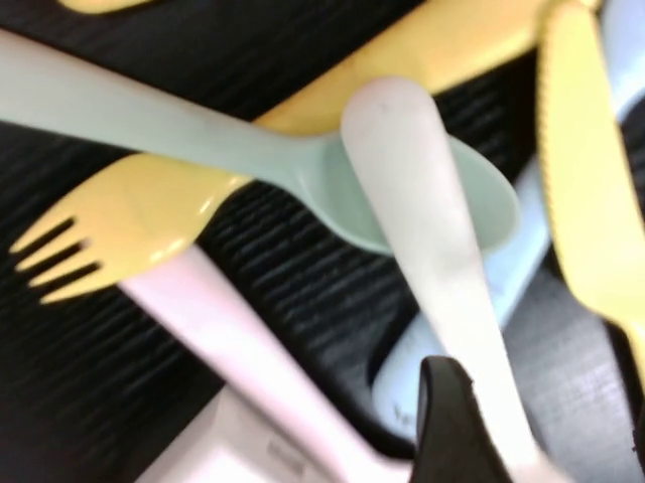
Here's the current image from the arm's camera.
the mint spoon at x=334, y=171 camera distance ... 145 millimetres.
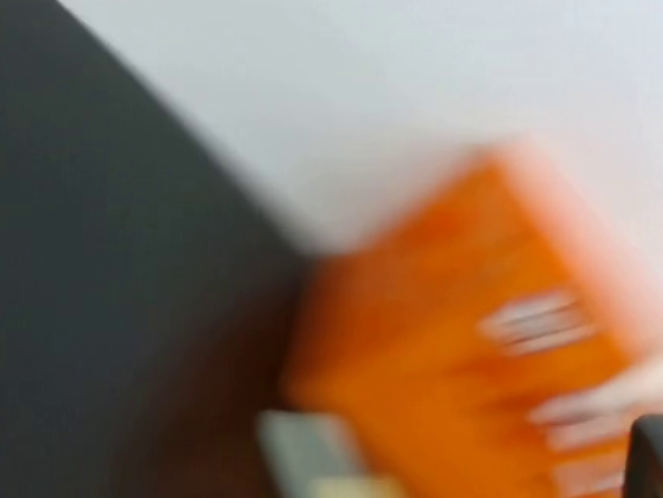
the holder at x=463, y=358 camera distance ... 476 millimetres.
